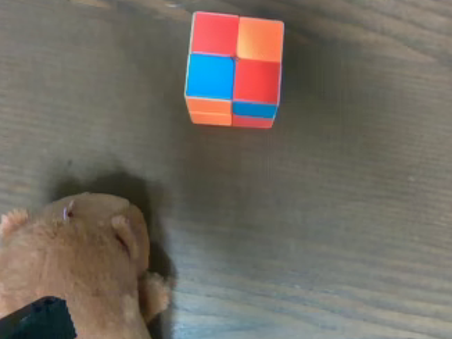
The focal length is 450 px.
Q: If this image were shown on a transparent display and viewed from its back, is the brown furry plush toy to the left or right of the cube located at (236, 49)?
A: right
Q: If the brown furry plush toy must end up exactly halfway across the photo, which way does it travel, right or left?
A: right
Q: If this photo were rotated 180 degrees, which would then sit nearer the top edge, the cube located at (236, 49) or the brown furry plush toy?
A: the brown furry plush toy
